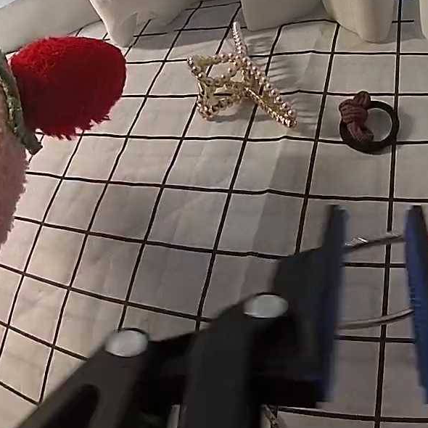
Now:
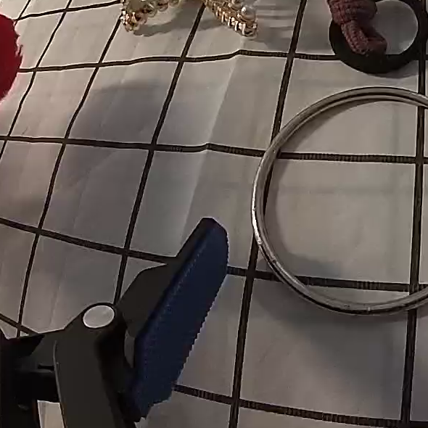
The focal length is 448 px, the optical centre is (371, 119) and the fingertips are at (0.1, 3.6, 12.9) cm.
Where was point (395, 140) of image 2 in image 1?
[377, 190]
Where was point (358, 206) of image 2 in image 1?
[357, 225]
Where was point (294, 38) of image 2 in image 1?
[317, 130]
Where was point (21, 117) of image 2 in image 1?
[119, 168]
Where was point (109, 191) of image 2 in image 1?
[199, 217]
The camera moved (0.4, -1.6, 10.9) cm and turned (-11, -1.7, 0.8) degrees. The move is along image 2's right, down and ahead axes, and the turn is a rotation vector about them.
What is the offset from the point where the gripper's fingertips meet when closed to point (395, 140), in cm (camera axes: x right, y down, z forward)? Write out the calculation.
Same point in image 1: (377, 190)
Lens distortion: small
With the camera's turn undone = (377, 190) rotated by (11, 1.7, -0.8) degrees = (391, 103)
Disparity in y = 103 − 140 = -37 px
Pixels from centre = 103 − 119 = -16 px
Depth = (focal length × move down − pixels from centre × move ahead) ÷ disparity = (448 × (-1.6) − (-16) × 10.9) ÷ (-37) = (-716.8 − (-174.4)) ÷ (-37) = -542.4 ÷ (-37) = 14.7 cm
Right of the camera = (x − centre x) × depth ÷ focal length = (395 − 371) × 14.7 ÷ 448 = 0.8 cm
Down from the camera = (y − centre y) × depth ÷ focal length = (140 − 119) × 14.7 ÷ 448 = 0.7 cm
From the fingertips = (right, down, depth) − fingertips = (0.8, 0.7, 14.7) − (0.1, 3.6, 12.9) = (0.7, -2.9, 1.8) cm
Between the fingers? no
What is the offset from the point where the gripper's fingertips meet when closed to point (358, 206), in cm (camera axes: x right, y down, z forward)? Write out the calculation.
Same point in image 1: (357, 225)
Lens distortion: small
With the camera's turn undone = (357, 225) rotated by (11, 1.7, -0.8) degrees = (371, 137)
Disparity in y = 137 − 206 = -69 px
Pixels from centre = 137 − 119 = 18 px
Depth = (focal length × move down − pixels from centre × move ahead) ÷ disparity = (448 × (-1.6) − 18 × 10.9) ÷ (-69) = (-716.8 − 196.2) ÷ (-69) = -913 ÷ (-69) = 13.2 cm
Right of the camera = (x − centre x) × depth ÷ focal length = (358 − 371) × 13.2 ÷ 448 = -0.4 cm
Down from the camera = (y − centre y) × depth ÷ focal length = (206 − 119) × 13.2 ÷ 448 = 2.6 cm
From the fingertips = (right, down, depth) − fingertips = (-0.4, 2.6, 13.2) − (0.1, 3.6, 12.9) = (-0.5, -1.0, 0.3) cm
Between the fingers? maybe
